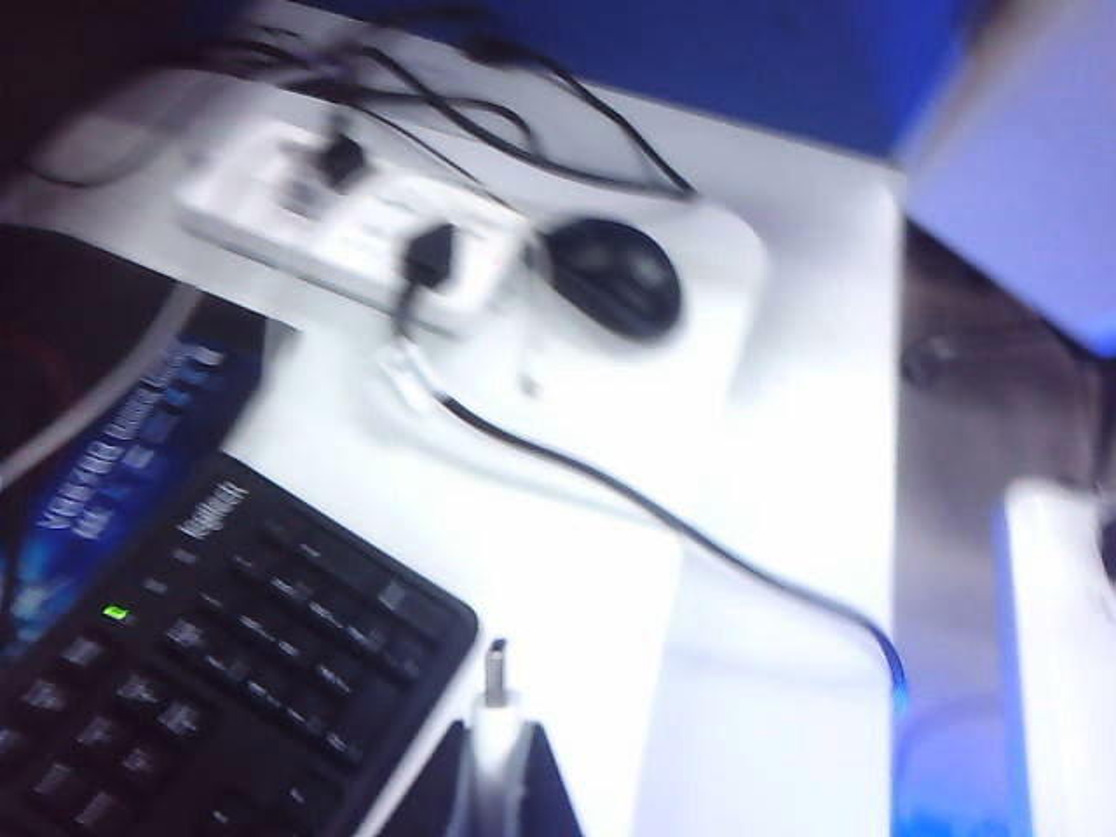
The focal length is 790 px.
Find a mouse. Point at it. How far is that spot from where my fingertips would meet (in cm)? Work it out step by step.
Where the fingertips would meet: at (495, 737), depth ≈ 9.5 cm
Mouse: at (605, 276), depth ≈ 47.2 cm
Forward = object depth − fingertip depth = 47.2 − 9.5 = 37.7 cm
Right of the fingertips ≈ 2.9 cm
Down from the fingertips ≈ -12.4 cm
Straight-line distance = √(forward² + right² + down²) = √(37.7² + 2.9² + (-12.4)²) = 39.8 cm
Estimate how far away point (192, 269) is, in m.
0.462
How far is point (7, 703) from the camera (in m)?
0.291
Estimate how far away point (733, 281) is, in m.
0.516
